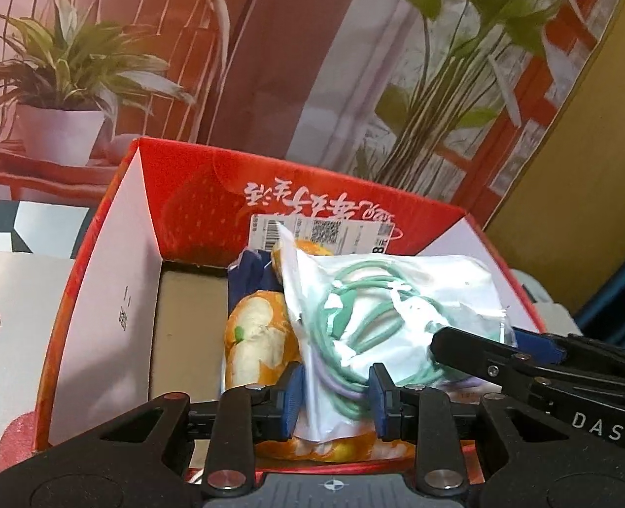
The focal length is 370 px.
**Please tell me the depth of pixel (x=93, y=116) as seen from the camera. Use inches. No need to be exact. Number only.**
16

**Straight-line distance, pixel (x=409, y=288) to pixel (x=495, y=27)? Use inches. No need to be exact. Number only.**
17

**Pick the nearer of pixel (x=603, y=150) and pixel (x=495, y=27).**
pixel (x=495, y=27)

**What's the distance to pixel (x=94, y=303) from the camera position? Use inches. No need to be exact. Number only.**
6

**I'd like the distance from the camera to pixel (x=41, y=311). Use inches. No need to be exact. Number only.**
10

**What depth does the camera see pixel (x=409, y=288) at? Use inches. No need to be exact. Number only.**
8

